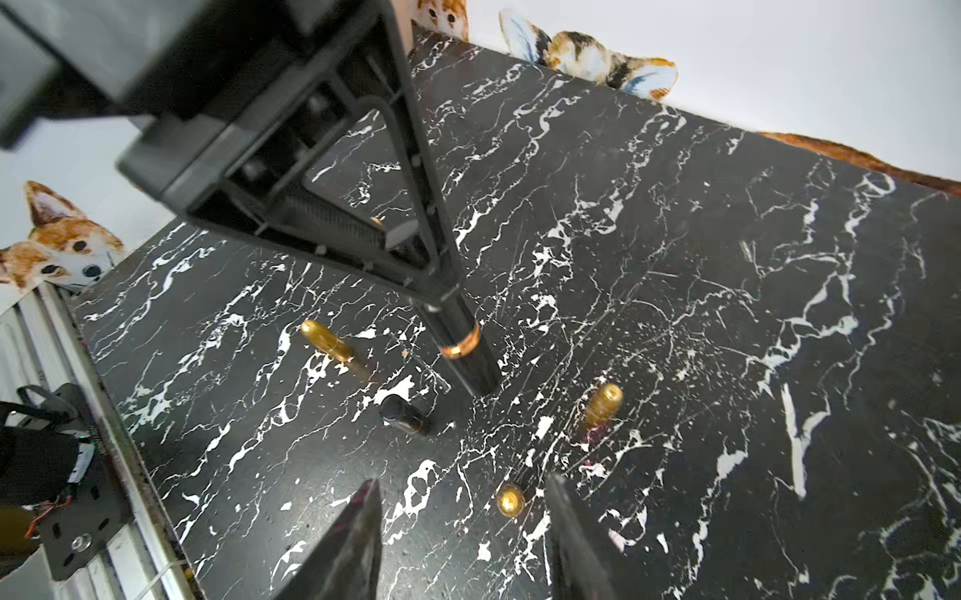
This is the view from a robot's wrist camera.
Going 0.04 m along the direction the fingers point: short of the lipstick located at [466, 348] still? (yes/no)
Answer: yes
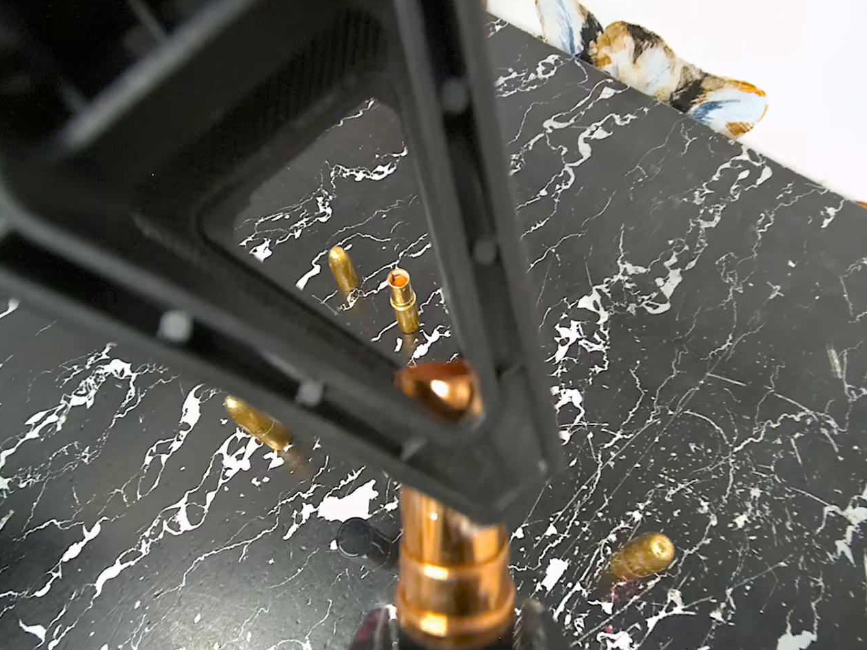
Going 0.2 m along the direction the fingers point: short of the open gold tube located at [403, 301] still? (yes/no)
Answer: yes
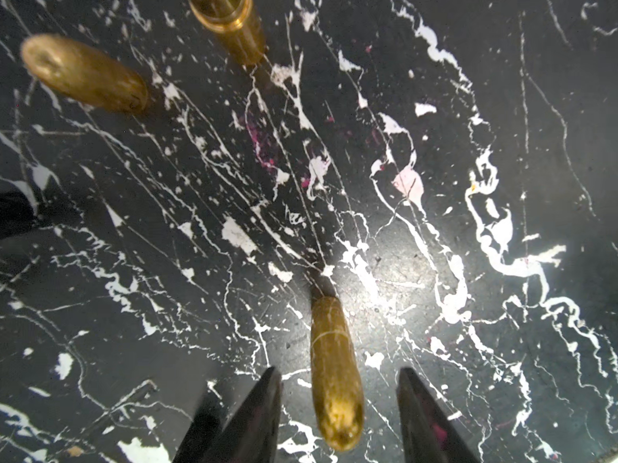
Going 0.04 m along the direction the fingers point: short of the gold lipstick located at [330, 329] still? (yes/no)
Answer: no
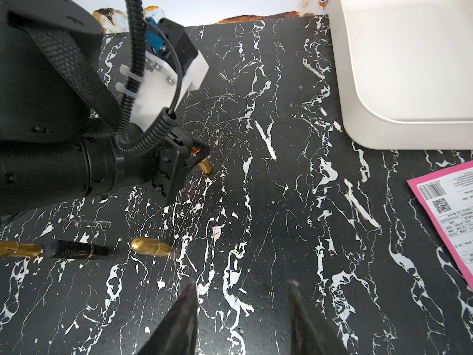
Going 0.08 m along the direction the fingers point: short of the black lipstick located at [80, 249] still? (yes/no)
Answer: yes
